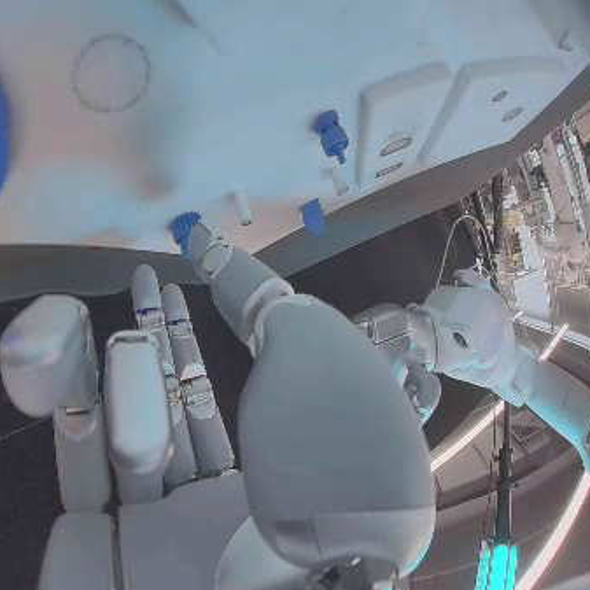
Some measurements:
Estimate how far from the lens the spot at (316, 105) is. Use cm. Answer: 10.7 cm
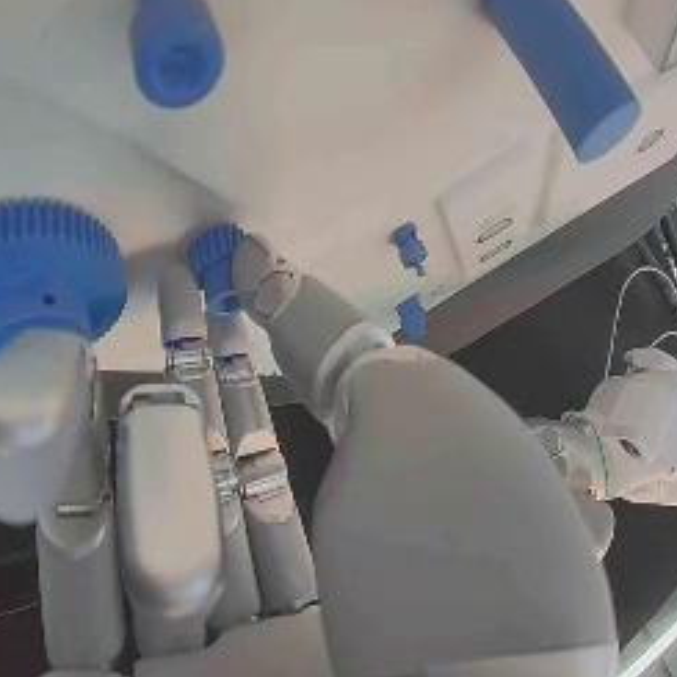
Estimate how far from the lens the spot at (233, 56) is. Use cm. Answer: 6.6 cm
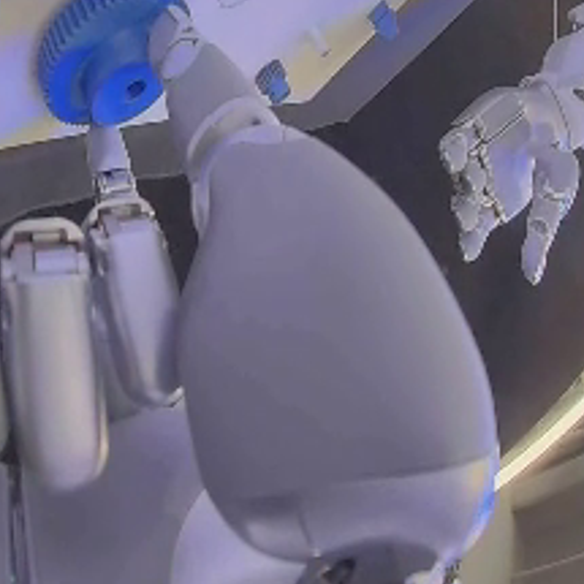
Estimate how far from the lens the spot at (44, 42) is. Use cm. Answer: 8.7 cm
